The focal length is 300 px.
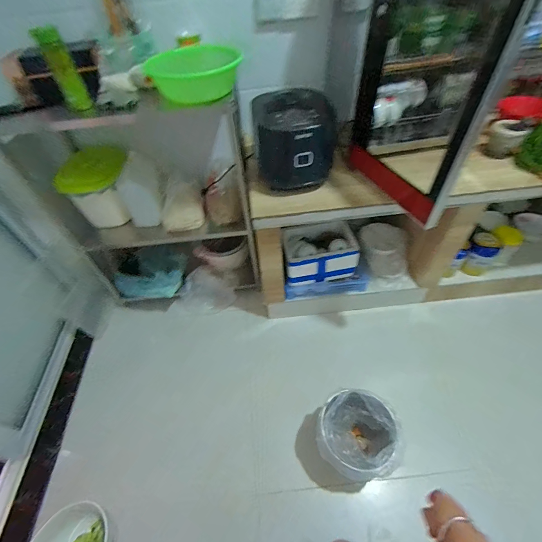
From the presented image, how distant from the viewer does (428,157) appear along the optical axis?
1184mm

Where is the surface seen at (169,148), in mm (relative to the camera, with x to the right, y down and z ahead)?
(-443, -533, 1282)

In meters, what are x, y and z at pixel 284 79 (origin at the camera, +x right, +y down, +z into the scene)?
(0.055, -0.813, 1.251)

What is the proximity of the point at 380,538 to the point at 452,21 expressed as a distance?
5.846 feet

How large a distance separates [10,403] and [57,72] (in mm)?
1455

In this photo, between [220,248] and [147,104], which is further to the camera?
[220,248]

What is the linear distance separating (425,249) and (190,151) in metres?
1.149

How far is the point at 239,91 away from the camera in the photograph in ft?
4.186

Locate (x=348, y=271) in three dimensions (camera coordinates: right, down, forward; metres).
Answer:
(0.376, 0.001, 1.436)

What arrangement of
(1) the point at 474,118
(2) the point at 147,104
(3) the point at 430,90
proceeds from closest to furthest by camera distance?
(1) the point at 474,118 → (2) the point at 147,104 → (3) the point at 430,90

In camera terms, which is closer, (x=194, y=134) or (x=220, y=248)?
(x=194, y=134)

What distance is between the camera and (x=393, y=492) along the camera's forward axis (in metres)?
1.104

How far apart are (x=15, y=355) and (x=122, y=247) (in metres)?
0.694

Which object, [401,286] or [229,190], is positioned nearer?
[229,190]

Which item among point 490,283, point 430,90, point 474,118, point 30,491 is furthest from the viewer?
point 490,283

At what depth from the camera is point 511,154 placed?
1117 millimetres

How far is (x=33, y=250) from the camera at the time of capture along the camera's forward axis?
1.188 meters

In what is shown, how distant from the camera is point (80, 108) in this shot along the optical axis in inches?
39.34

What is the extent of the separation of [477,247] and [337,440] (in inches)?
44.58

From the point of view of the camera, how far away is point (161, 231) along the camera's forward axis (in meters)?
1.500

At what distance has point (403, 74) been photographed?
111.0cm

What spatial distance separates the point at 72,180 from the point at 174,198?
0.434 meters

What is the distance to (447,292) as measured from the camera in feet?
5.420
